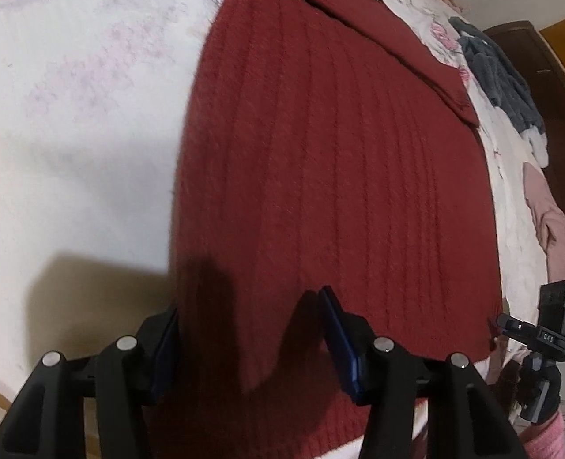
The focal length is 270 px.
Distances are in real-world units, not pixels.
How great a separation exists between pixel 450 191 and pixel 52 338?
354 millimetres

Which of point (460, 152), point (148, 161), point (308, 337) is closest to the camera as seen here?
point (148, 161)

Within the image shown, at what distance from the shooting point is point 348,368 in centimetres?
7.8

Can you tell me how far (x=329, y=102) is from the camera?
17.4cm

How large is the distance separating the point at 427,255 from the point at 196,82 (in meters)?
0.216

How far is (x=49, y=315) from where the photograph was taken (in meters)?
0.075

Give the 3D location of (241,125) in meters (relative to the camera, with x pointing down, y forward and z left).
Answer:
(-0.053, 0.130, 0.020)

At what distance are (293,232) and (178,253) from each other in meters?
0.058

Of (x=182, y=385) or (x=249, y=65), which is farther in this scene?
(x=249, y=65)

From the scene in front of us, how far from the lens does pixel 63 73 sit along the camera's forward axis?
0.088 metres

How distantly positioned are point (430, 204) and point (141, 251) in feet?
0.771

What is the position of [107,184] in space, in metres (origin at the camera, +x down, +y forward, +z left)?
(-0.019, 0.097, 0.074)

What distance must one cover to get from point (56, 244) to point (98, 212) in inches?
0.93

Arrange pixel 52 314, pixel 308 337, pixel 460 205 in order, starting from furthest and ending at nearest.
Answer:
pixel 460 205, pixel 308 337, pixel 52 314

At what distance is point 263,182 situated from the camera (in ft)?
0.433

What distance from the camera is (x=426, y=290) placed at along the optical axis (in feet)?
0.662

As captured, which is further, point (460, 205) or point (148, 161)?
point (460, 205)

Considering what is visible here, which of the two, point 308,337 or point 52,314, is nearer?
point 52,314

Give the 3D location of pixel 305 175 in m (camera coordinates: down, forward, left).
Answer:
(-0.029, 0.148, -0.013)

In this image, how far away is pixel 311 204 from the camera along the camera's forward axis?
0.146 m

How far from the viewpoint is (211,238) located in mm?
113

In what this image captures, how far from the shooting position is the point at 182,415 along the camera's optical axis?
89 mm

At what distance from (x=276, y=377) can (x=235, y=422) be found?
30 mm
